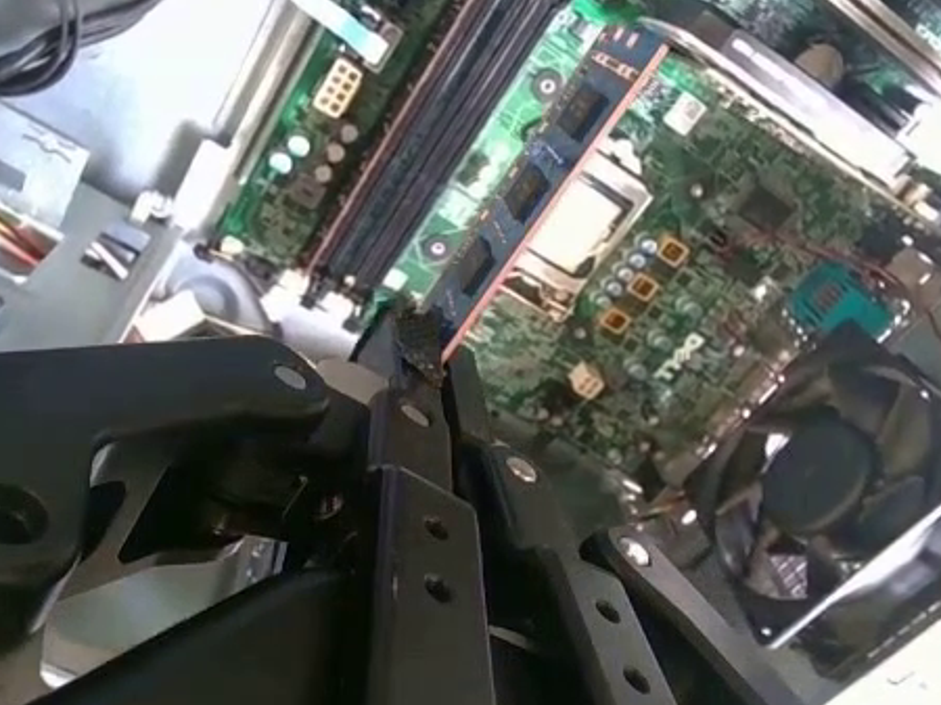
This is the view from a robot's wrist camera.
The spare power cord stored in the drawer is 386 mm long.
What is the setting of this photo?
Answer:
It is the inside of an open desktop computer.
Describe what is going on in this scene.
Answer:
A black gripper is holding one end of a blue memory module above a green circuit board. The board sits in an open metal computer case, with black memory slots and a square metal processor nearby. A black fan is at the right, and some cables and wires are visible around the edges.
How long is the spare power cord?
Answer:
386 mm
Depth estimate for the cooling fan @ (x=850, y=473), please. Answer in millimetres. Spell it out.
Answer:
two hundred seventy-six millimetres
Would the cooling fan @ (x=850, y=473) go between two walls 220 millimetres apart?
Answer:
yes
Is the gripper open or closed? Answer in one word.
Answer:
Closed
